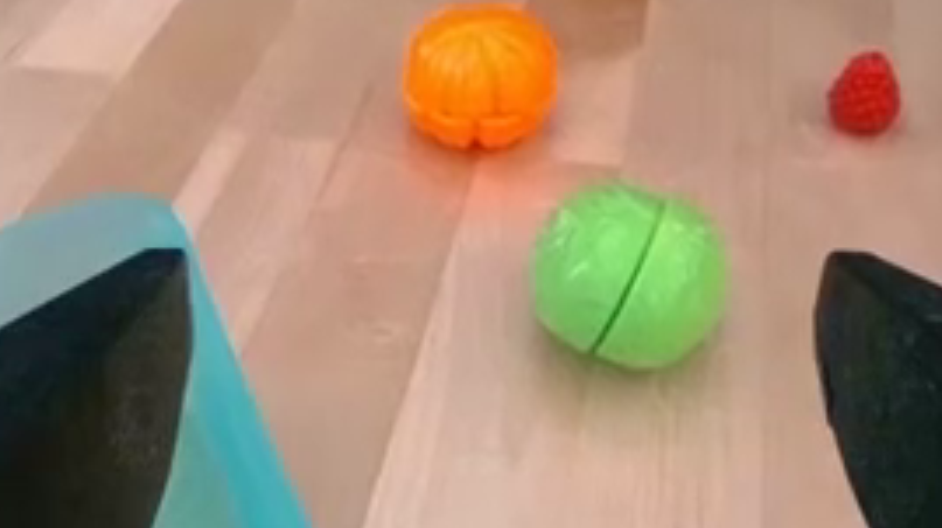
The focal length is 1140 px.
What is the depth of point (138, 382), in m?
0.089
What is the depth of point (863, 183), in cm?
35.7
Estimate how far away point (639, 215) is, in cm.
29.4
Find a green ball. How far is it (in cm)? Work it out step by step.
Location: (632, 270)
Opposite edges: (536, 246), (719, 306)
Span in the image = √((719 − 536)² + (306 − 246)²) = 193 px
Physical span ≈ 4.9 cm
Depth = focal length × physical span / span in the image = 1140 × 4.9 / 193 = 28.9 cm
